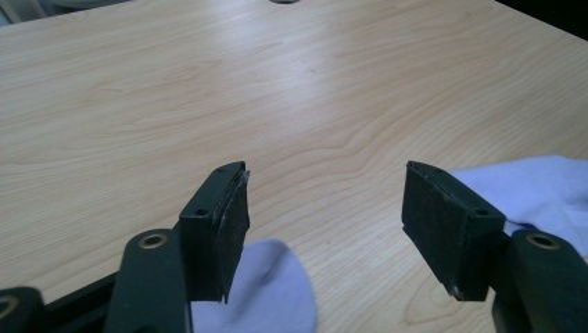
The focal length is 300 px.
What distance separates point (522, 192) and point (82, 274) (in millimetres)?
280

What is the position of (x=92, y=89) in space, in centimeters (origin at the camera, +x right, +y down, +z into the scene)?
(-18.7, -7.1, 27.6)

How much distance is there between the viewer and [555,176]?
20.6 cm

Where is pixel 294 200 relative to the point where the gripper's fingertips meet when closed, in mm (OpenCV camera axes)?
(-9, 16, 93)

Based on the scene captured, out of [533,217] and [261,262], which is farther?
[533,217]

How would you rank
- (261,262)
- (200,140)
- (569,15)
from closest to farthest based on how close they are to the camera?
(261,262), (200,140), (569,15)

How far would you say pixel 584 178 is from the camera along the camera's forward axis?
8.04 inches

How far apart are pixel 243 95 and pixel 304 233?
0.15 metres

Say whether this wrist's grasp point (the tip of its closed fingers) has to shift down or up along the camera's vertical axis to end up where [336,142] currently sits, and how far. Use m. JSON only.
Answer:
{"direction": "up", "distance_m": 0.027}

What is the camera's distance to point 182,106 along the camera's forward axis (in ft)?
0.86

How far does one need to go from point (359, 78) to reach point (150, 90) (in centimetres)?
19.8

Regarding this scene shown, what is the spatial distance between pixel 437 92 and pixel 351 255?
18.8 centimetres

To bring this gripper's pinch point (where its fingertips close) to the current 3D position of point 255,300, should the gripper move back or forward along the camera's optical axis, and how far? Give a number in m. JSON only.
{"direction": "forward", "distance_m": 0.046}

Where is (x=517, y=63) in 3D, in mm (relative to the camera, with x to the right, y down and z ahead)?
(237, -110, 316)

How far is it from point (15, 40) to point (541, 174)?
1.666 ft

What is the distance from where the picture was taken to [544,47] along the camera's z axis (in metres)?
0.34

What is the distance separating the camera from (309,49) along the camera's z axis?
32.4cm

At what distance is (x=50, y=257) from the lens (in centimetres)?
17.9

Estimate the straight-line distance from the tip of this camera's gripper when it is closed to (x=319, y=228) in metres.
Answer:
0.09

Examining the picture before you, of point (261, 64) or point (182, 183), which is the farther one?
point (261, 64)

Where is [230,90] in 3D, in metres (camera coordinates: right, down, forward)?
(-0.058, -0.070, 0.278)

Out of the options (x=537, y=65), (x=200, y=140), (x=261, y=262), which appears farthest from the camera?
(x=537, y=65)

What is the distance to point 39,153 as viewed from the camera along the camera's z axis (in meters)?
0.23

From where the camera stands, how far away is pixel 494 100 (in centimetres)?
27.7

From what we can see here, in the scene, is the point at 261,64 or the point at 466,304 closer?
the point at 466,304

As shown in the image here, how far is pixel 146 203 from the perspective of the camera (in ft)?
0.67

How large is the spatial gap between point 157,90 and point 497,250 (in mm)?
285
